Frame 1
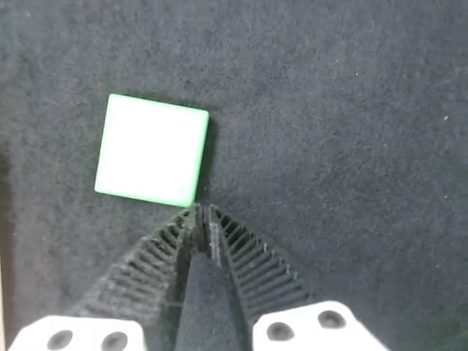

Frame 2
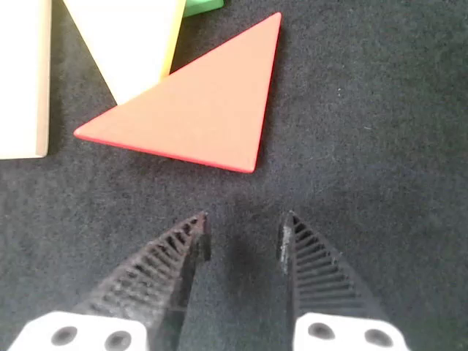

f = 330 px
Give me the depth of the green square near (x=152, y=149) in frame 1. 5 in
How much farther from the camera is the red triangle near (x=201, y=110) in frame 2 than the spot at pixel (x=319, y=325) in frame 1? 2 in
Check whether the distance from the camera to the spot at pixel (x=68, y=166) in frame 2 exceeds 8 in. no
